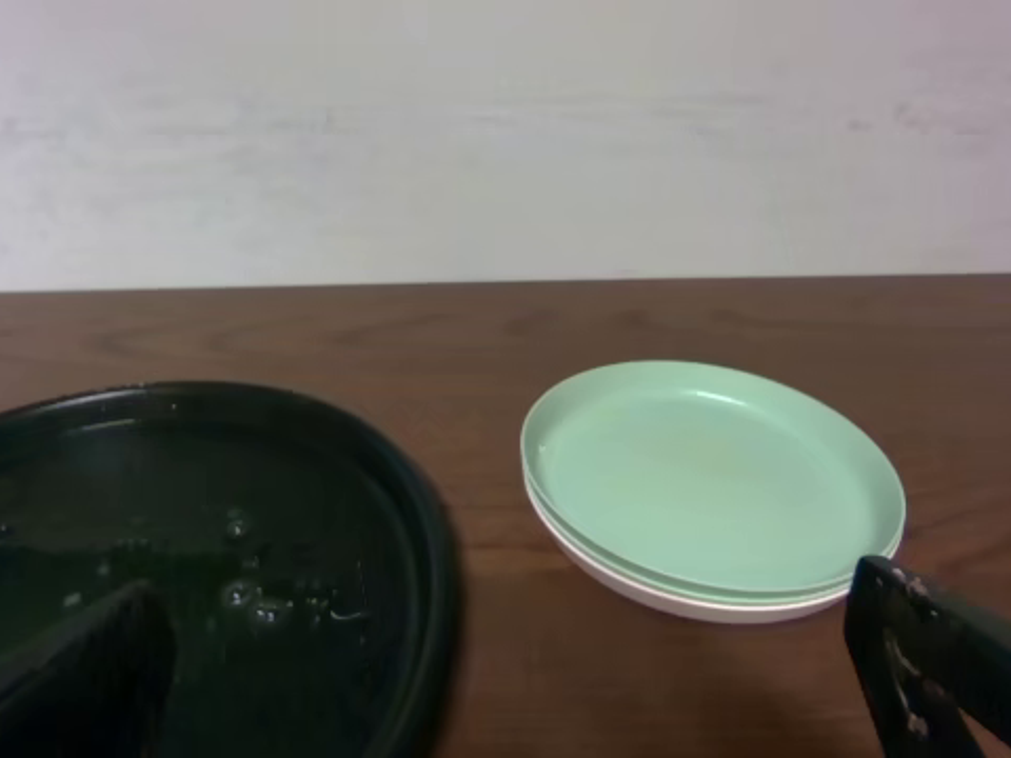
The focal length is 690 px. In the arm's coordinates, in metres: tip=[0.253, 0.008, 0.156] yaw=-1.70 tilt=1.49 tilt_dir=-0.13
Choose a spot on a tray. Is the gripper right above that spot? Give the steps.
Tray: at (422, 550)
Going straight down, the gripper lands: below the image
Offset right in the image ≈ -0.037 m
Offset up in the image ≈ 0.173 m
Image right, in the arm's axes = (cos(yaw), sin(yaw)) = (cos(-1.70), sin(-1.70)) = (-0.129, -0.992)
Image up, in the arm's axes = (-sin(yaw), cos(yaw)) = (0.992, -0.129)
Move = offset right × image right + offset up × image up = -0.037 × (-0.129, -0.992) + 0.173 × (0.992, -0.129) = (0.176, 0.014) m
Goal = tip + move = (0.253, 0.008) + (0.176, 0.014) = (0.429, 0.022) m
Length of the move = √(0.176² + 0.014²) = 0.177 m
Lined up (within 0.02 m)? 0.177 ≥ 0.02, so no
